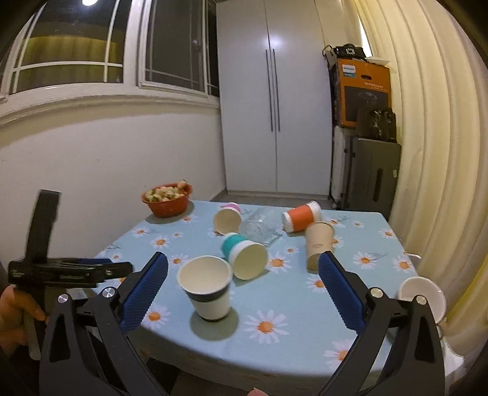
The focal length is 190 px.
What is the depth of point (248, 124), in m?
1.614
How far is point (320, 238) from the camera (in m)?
0.348
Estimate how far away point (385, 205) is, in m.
1.018
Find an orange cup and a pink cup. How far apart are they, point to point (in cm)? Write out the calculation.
Orange cup: pixel (302, 217), depth ≈ 45.3 cm
Pink cup: pixel (227, 217), depth ≈ 47.4 cm
Gap across the image ≈ 18.8 cm
Depth gap = 47.4 − 45.3 = 2.1 cm
Distance = √(gap across the image² + depth gap²) = √(18.8² + 2.1²) = 18.9 cm
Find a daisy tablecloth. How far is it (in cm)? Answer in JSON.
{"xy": [289, 319], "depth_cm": 24.6}
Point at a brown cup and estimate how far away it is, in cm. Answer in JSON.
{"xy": [318, 245], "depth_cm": 33.6}
